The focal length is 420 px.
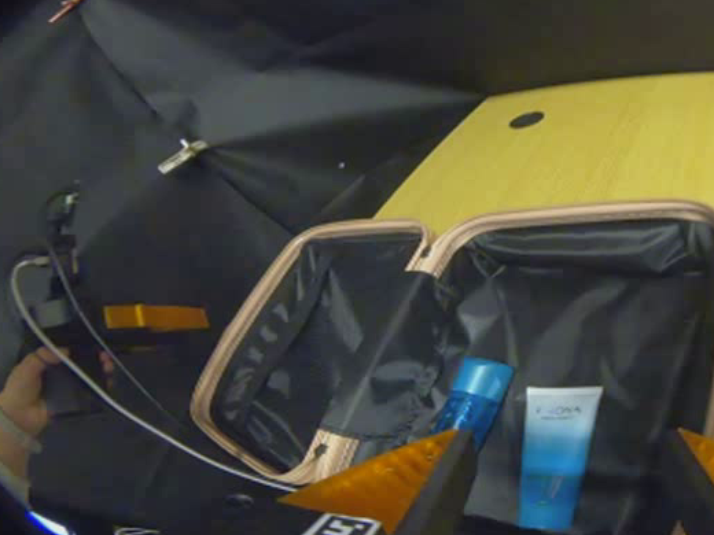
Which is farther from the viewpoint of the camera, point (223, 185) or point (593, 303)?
point (223, 185)

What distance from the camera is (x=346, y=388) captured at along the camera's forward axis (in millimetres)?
300

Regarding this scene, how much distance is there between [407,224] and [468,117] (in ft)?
1.394

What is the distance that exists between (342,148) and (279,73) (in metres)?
0.220

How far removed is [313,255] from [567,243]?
0.926ft

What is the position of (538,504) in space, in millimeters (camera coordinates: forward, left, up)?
(201, -96, -169)

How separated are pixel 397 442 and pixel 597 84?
2.055 ft

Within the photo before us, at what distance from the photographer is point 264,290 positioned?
1.532 ft

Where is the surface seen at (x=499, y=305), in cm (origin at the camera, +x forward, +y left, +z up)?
(32.9, -11.8, -3.6)

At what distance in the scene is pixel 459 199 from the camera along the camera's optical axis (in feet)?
1.737

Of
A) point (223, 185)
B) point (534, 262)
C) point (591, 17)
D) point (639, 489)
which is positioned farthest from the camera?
point (223, 185)

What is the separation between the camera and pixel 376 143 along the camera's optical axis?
2.395 ft

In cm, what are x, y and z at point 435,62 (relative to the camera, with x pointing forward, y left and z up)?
(59.9, -8.6, 38.2)

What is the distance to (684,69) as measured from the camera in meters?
0.396

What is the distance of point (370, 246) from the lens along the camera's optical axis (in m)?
0.421

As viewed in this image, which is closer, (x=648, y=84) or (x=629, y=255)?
(x=629, y=255)

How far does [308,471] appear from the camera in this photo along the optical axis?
0.275 metres

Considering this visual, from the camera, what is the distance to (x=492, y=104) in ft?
2.210

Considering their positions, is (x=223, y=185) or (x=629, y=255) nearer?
(x=629, y=255)

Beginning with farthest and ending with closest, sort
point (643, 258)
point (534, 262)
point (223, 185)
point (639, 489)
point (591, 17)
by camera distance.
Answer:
point (223, 185) > point (591, 17) > point (534, 262) > point (643, 258) > point (639, 489)

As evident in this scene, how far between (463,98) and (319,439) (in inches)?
25.12

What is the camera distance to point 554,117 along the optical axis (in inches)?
20.42

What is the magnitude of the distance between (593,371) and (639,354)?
0.035 m
